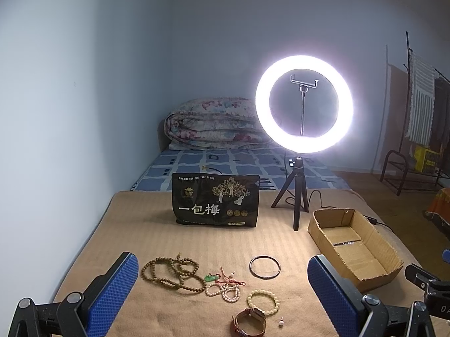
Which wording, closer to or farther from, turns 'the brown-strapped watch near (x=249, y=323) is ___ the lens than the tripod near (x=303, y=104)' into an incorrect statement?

Farther from.

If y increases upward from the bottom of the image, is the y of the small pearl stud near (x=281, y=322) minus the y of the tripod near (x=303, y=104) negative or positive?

Negative.

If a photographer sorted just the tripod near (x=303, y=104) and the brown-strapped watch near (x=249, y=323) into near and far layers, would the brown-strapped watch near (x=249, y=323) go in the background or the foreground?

The foreground.

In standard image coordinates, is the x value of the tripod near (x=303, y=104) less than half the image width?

No.

